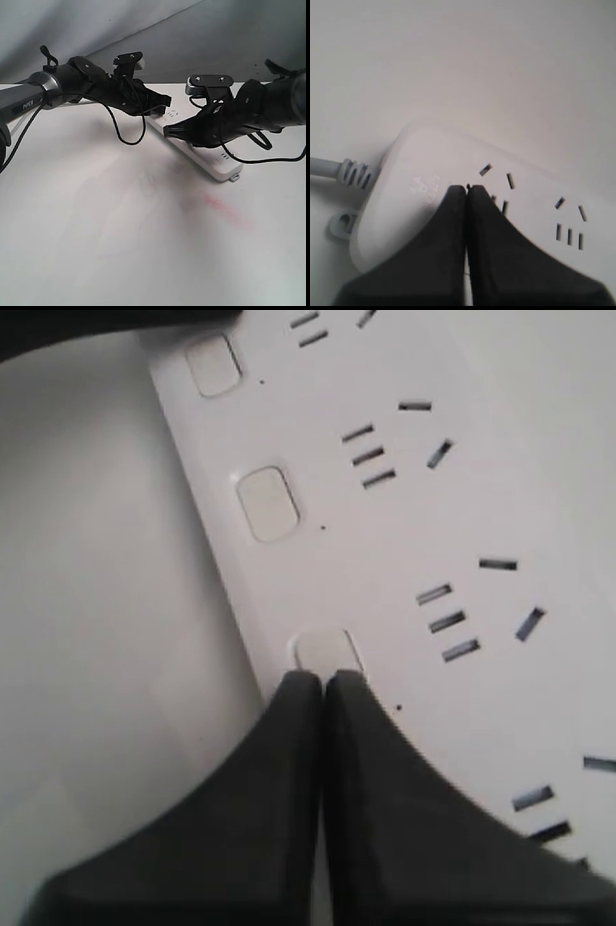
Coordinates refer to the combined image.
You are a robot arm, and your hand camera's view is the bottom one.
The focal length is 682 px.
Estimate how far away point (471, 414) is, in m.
0.155
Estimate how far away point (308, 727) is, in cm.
9.5
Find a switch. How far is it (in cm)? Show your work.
Pixel: (329, 648)
Opposite edges: (296, 663), (352, 647)
Size in the image = √((352 − 296)² + (663 − 647)²) = 58 px
True size ≈ 1.2 cm
Depth = focal length × true size / size in the image = 682 × 1.2 / 58 = 14.1 cm
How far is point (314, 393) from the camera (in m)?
0.164
